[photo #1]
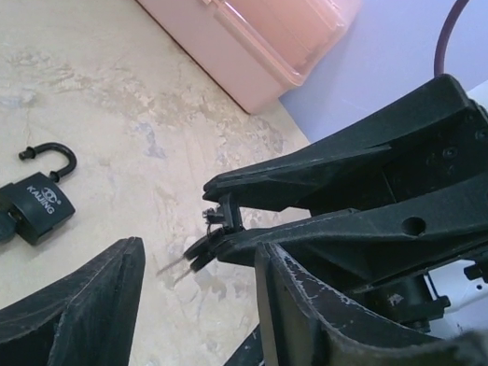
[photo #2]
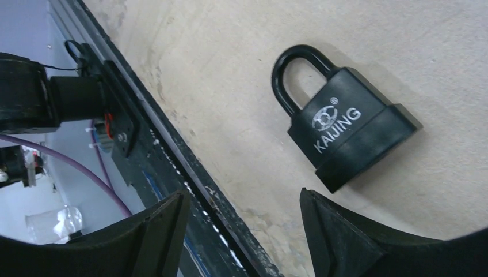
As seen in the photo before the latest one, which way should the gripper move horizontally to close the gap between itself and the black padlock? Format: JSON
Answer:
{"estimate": "left"}
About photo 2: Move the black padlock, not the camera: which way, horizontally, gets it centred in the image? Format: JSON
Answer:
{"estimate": "left"}
